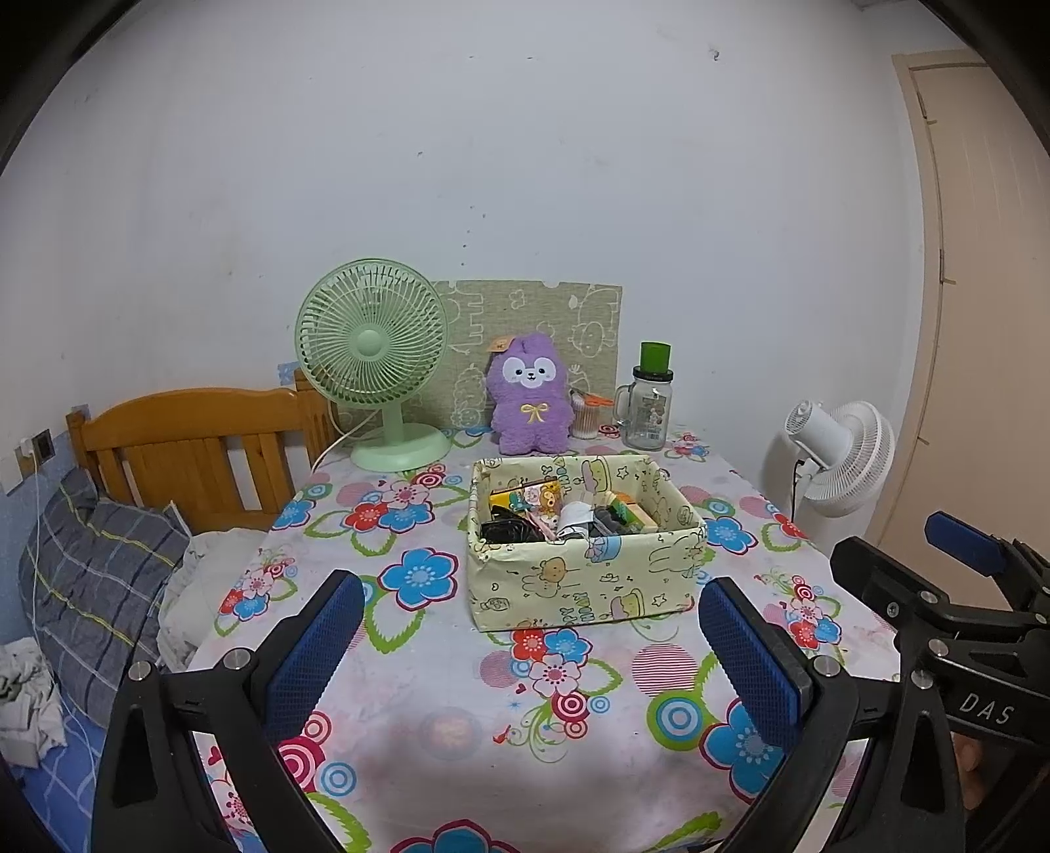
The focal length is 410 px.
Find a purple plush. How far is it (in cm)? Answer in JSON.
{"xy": [526, 377], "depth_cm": 67.0}
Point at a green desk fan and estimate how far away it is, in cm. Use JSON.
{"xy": [369, 327], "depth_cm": 47.8}
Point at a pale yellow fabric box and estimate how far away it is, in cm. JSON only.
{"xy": [577, 581], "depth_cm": 30.6}
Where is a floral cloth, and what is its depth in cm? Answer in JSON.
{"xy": [439, 724], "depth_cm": 24.5}
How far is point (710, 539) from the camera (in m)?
0.458
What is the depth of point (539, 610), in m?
0.319
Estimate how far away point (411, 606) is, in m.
0.357
